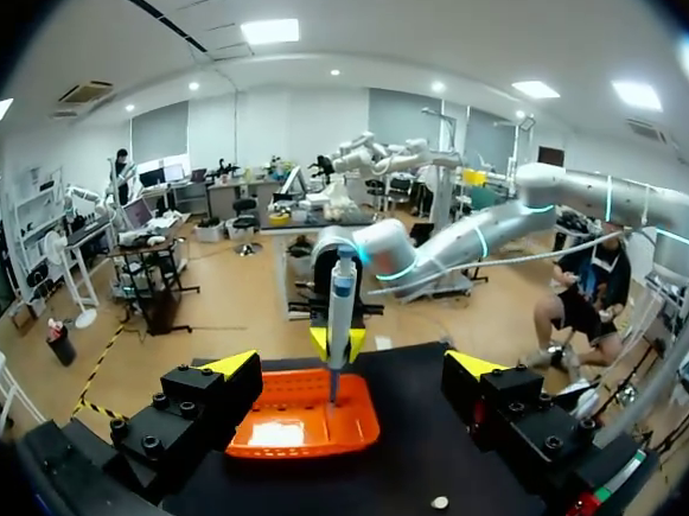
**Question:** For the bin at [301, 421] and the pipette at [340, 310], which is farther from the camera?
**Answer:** The bin lies farther out.

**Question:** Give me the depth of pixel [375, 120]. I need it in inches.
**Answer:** 177.6 inches.

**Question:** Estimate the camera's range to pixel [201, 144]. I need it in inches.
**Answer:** 160.6 inches from the camera.

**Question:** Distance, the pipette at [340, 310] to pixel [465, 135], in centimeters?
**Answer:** Roughly 612.8 centimeters in a straight line.

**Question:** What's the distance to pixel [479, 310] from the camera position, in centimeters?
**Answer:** It's about 197.7 centimeters away.

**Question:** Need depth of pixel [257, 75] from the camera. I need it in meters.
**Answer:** About 3.073 meters.

